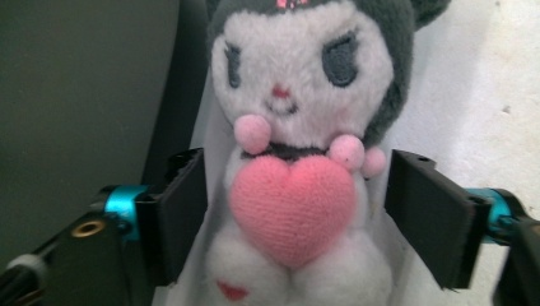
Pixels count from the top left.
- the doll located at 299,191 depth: 2.3 in.
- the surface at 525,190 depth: 4.0 in.
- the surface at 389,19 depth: 2.4 in.
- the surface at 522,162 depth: 4.0 in.
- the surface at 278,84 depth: 2.6 in.
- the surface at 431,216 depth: 2.8 in.
